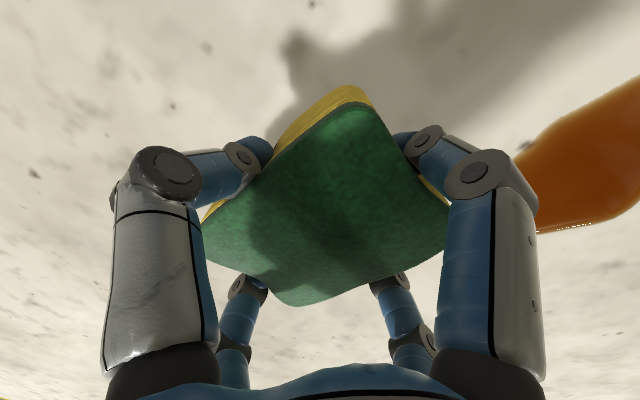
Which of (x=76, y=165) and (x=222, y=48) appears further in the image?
(x=76, y=165)

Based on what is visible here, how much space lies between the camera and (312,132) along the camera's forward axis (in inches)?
3.05

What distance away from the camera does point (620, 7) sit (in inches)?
5.10

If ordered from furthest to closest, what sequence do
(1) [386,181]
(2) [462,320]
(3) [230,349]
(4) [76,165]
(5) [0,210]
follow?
(5) [0,210], (4) [76,165], (3) [230,349], (1) [386,181], (2) [462,320]

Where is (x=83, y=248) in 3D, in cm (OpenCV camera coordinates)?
(-23.2, 4.8, 27.7)

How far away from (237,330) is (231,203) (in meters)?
0.054

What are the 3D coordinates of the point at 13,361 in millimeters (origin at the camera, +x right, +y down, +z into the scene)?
(-543, 286, 499)

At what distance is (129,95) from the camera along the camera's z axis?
17.5 cm

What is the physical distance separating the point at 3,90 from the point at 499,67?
0.981 feet

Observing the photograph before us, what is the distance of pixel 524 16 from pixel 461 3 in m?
0.031

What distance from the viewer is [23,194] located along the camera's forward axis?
0.237m

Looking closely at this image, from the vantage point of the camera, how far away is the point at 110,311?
0.147 feet

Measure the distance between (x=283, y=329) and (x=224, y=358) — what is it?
26.5cm

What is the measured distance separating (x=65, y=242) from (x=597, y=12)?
1.385 feet

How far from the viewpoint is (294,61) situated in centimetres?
15.5

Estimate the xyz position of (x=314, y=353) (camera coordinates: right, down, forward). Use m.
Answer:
(-0.007, 0.207, 0.379)

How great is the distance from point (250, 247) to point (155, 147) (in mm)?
56

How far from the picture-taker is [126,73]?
167 millimetres

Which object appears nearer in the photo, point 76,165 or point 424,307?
point 76,165

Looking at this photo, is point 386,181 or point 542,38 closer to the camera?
point 386,181

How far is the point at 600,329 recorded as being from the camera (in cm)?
28.9

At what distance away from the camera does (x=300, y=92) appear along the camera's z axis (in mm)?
165

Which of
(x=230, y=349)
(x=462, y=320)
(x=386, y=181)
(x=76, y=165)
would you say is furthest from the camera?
(x=76, y=165)
